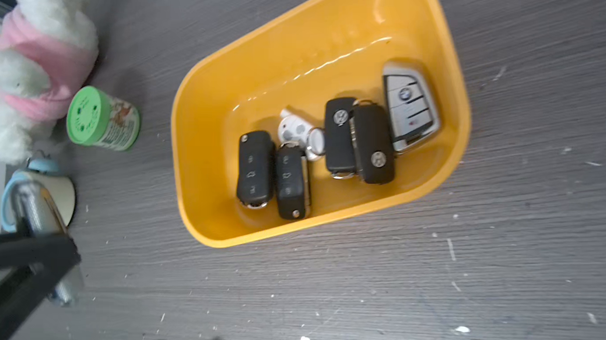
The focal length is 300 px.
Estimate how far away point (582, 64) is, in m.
0.214
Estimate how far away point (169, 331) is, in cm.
35.1
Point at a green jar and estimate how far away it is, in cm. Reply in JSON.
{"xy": [102, 117], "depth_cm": 35.5}
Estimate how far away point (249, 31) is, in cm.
34.9
